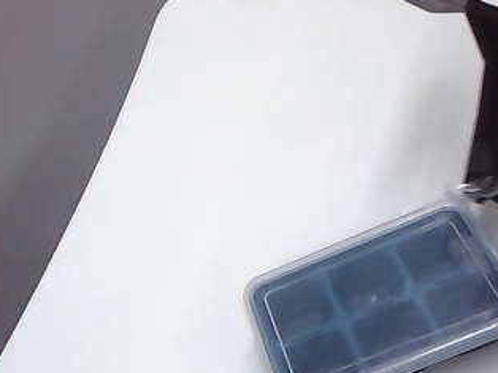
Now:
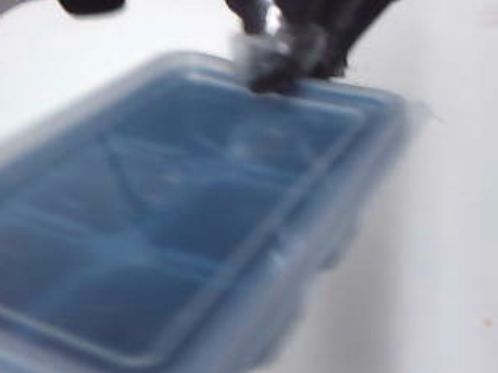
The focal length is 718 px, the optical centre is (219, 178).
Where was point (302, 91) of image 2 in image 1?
moved
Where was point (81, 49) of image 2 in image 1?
[258, 25]
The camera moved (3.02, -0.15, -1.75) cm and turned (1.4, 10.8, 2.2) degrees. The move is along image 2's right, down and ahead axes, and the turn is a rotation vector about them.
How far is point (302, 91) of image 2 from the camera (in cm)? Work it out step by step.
Match in image 1: it moved, so can't triangulate
Estimated depth ≈ 18.3 cm
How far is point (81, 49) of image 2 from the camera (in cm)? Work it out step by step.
Match in image 1: (258, 25)
Lens distortion: small
Without the rotation = (258, 25) rotated by (-1.4, -10.8, -2.2) degrees = (117, 43)
Shift in x = 117 - 81 = 36 px
Pixels from centre = 117 - 219 = -102 px
Depth = (focal length · move right - pixels from centre · move ahead) / shift = (718 · 3.02 - (-102) · (-1.75)) / 36 = (2168.36 - 178.5) / 36 = 1989.86 / 36 = 55.3 cm
